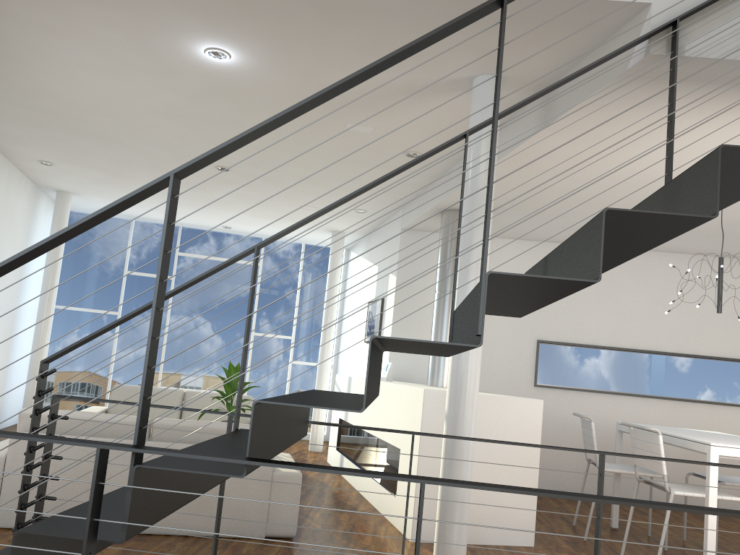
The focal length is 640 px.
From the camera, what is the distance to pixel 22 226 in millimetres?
6098

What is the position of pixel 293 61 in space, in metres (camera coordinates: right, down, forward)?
(-0.38, -1.16, 3.19)

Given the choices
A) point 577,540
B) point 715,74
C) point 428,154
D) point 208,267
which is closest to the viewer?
point 428,154

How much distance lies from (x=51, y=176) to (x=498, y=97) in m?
5.57

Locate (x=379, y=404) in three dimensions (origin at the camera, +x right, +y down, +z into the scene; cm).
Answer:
(6, 79, 457)

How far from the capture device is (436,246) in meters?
5.75

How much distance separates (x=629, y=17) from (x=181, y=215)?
5.53 m

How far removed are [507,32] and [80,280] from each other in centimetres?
619

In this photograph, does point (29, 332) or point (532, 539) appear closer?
point (532, 539)

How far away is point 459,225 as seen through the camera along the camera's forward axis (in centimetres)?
232

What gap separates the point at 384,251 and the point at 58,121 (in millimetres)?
3052

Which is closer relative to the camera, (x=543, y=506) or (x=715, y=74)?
(x=715, y=74)

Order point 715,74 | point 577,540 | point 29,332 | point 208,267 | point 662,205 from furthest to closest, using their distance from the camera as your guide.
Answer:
1. point 208,267
2. point 29,332
3. point 577,540
4. point 715,74
5. point 662,205

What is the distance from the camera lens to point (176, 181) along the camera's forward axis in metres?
1.51

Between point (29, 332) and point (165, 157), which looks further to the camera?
point (29, 332)

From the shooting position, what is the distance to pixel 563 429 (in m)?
5.51

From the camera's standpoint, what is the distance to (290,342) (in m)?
7.93

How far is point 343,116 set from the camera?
384 centimetres

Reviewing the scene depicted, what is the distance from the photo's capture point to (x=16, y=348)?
6.38 metres

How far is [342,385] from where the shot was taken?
5.91 metres

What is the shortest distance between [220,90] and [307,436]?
5.07m

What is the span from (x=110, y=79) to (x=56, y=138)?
1451 millimetres

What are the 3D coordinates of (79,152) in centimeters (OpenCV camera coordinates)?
(-230, -113, 509)
